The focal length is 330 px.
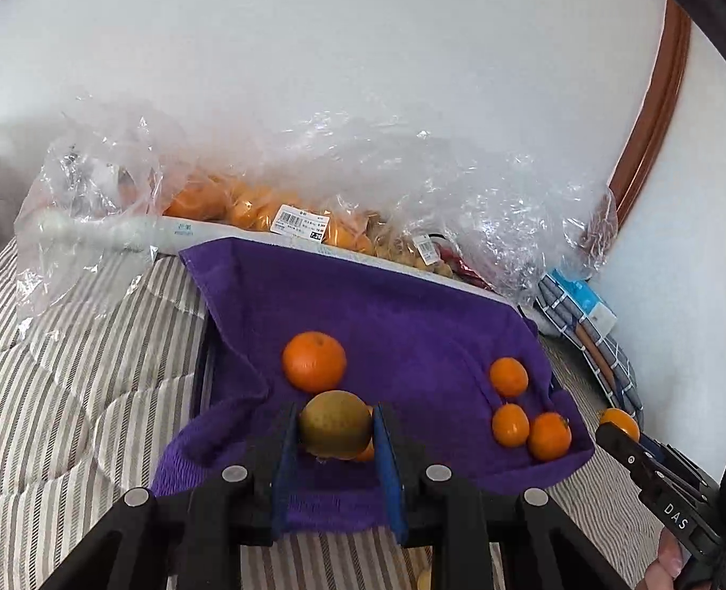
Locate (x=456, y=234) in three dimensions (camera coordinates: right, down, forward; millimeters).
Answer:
(116, -76, 392)

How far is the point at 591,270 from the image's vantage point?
1.118 ft

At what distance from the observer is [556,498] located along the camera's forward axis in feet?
0.694

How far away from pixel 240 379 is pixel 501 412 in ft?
0.655

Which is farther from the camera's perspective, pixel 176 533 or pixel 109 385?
pixel 109 385

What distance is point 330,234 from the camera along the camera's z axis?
346mm

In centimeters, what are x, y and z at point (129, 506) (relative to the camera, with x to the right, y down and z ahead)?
(-5.3, 4.8, 4.9)

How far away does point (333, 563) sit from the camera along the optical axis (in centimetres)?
12.7

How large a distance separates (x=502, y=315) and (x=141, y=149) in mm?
384

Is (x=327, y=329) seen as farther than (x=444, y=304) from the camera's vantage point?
No

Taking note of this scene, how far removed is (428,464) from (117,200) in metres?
0.263

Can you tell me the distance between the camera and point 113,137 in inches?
6.01

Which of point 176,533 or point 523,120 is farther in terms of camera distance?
point 523,120

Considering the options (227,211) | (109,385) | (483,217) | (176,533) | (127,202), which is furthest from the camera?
(483,217)

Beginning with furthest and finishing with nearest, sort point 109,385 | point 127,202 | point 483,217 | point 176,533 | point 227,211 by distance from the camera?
1. point 483,217
2. point 227,211
3. point 127,202
4. point 109,385
5. point 176,533

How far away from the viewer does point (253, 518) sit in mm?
58

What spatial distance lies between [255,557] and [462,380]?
0.218m

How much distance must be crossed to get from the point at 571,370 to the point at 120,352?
1.761ft

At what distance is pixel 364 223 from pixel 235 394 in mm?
266

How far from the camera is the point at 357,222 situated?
37.2 centimetres

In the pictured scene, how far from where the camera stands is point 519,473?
175 millimetres

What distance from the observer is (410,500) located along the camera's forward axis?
2.64 inches

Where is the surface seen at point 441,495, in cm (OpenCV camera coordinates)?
(2.0, 4.7, 6.6)
